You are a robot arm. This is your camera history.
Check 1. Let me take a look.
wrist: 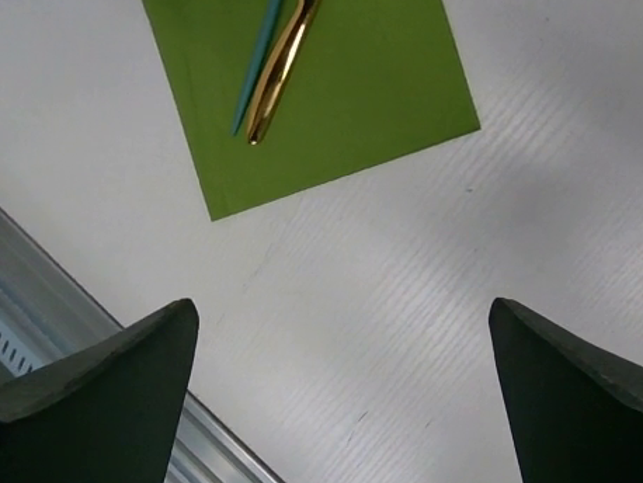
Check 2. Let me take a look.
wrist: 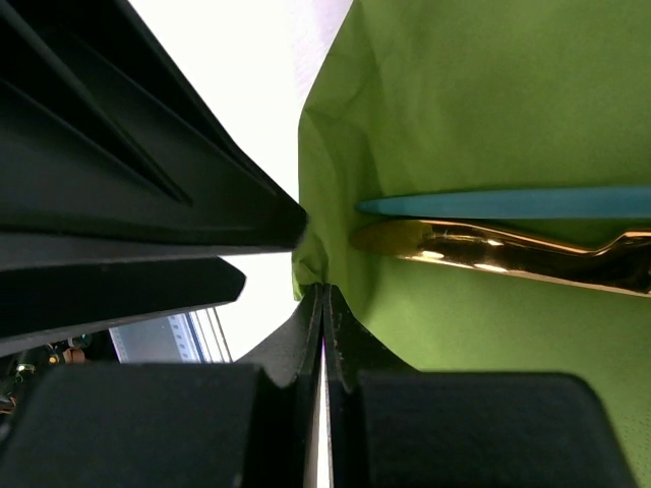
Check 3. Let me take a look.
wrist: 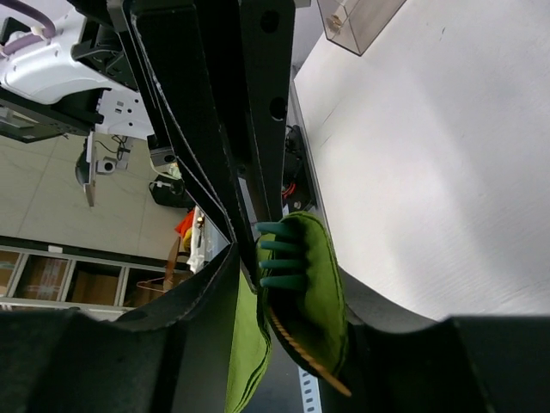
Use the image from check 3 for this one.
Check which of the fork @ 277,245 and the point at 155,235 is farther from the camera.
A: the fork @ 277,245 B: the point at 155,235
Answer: B
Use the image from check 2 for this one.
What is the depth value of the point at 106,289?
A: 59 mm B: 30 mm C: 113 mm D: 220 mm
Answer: C
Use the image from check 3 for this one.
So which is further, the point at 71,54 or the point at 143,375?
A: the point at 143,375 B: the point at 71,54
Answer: B
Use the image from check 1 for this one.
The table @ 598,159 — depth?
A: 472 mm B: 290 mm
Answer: B
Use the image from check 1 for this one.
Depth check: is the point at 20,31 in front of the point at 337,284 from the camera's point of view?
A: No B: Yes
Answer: A
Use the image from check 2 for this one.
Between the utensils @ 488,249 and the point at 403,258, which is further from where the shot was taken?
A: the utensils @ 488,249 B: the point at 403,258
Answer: B
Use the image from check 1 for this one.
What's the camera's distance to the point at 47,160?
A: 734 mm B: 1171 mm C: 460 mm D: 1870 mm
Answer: C
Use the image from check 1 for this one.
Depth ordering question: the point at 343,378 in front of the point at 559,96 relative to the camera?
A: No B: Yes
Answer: A
